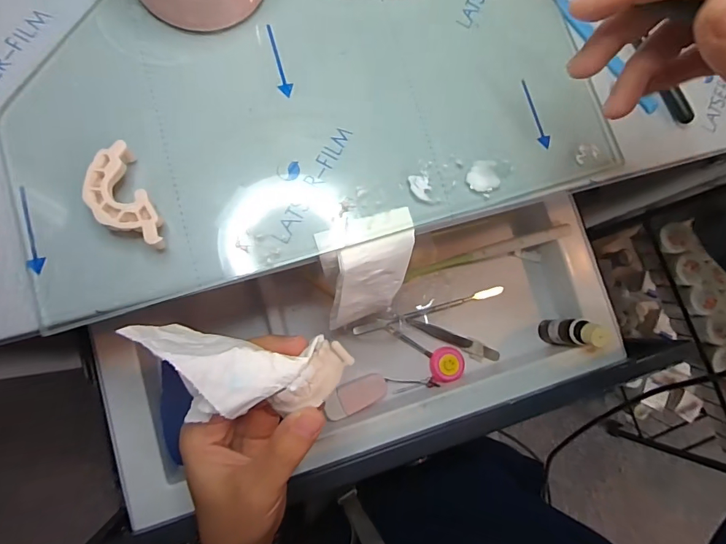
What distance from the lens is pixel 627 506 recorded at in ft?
3.507

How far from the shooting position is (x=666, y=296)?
0.811 meters

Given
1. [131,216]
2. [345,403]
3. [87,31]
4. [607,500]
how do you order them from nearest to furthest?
[131,216]
[87,31]
[345,403]
[607,500]

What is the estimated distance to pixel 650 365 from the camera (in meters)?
0.349

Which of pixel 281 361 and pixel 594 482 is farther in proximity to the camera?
pixel 594 482

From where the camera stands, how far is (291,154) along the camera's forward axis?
0.248 m

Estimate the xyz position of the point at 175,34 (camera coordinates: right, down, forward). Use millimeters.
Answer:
(-112, -141, 252)

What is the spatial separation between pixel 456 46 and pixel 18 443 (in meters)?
1.120

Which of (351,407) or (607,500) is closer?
(351,407)

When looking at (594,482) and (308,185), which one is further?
(594,482)

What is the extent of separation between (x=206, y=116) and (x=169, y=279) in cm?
9.8

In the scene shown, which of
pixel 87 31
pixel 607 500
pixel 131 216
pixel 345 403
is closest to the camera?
pixel 131 216

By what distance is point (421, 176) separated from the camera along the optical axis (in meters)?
0.251

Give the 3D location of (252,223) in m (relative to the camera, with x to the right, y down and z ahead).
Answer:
(-0.062, -0.027, 0.237)

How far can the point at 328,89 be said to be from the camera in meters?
0.258

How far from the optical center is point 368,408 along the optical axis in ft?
1.294

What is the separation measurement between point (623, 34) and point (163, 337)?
25.0 centimetres

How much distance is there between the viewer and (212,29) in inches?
9.86

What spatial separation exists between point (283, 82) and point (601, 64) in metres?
0.168

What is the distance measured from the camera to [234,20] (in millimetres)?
248

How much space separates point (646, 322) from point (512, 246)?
0.811 metres

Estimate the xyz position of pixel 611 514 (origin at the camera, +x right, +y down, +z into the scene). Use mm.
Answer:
(609, 595, 1070)

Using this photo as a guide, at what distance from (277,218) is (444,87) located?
13.4cm
